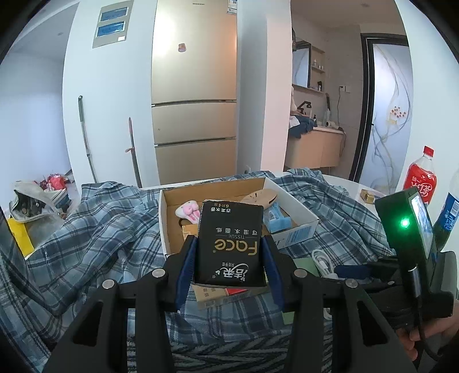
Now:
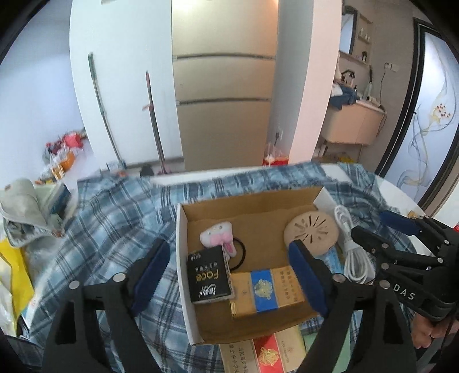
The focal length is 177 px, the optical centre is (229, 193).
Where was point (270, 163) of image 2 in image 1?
hidden
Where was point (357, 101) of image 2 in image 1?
[315, 127]
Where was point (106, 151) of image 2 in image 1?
hidden
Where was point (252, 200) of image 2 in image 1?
[212, 188]
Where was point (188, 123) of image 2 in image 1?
[165, 162]
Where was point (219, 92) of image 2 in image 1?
[190, 134]
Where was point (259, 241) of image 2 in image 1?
hidden
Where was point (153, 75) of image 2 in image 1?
[134, 121]
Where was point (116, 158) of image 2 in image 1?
hidden
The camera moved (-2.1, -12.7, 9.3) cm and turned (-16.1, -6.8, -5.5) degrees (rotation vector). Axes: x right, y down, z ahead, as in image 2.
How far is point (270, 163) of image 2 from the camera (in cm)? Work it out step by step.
Same point in image 1: hidden, so can't triangulate
Estimated depth: about 124.5 cm
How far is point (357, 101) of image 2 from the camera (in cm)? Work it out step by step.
Same point in image 1: (315, 127)
Lens distortion: too large to triangulate
Estimated depth: about 96.5 cm
